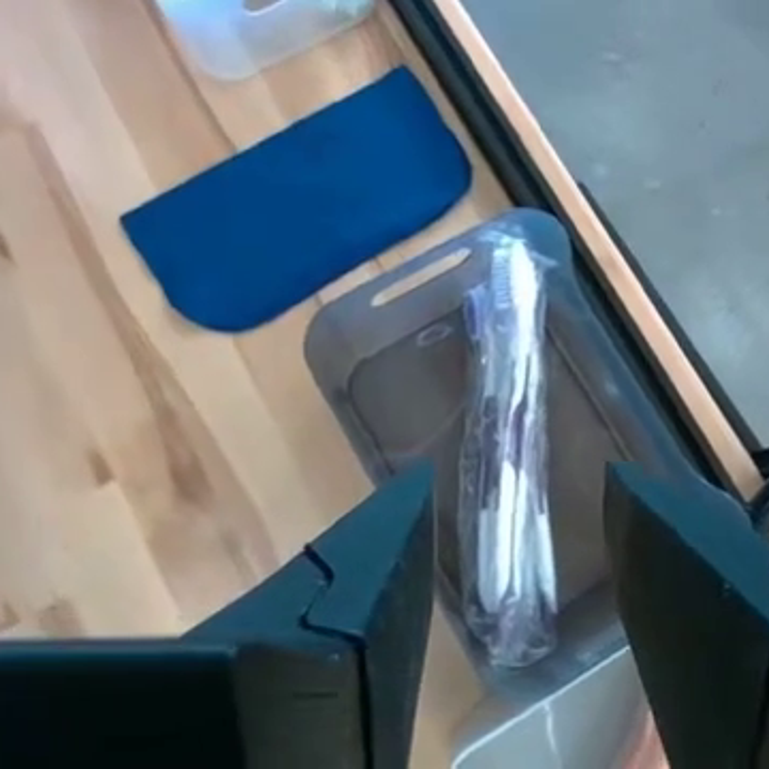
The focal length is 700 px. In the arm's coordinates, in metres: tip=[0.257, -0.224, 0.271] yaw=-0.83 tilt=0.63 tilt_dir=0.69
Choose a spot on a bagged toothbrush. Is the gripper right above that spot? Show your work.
Bagged toothbrush: at (503, 462)
Going straight down, the gripper lands at: (471, 546)
Error right in the picture ≈ 0.015 m
Error up in the picture ≈ 0.040 m
Picture right, in the arm's axes = (cos(yaw), sin(yaw)) = (cos(-0.83), sin(-0.83)) = (0.675, -0.738)
Picture up, in the arm's axes = (-sin(yaw), cos(yaw)) = (0.738, 0.675)
Move = error right · picture right + error up · picture up = 0.015 · (0.675, -0.738) + 0.040 · (0.738, 0.675) = (0.040, 0.016) m
New position = tip + move = (0.257, -0.224) + (0.040, 0.016) = (0.297, -0.208) m
Distance to move = √(0.040² + 0.016²) = 0.043 m
Lined up (within 0.02 m)? 0.043 ≥ 0.02, so no
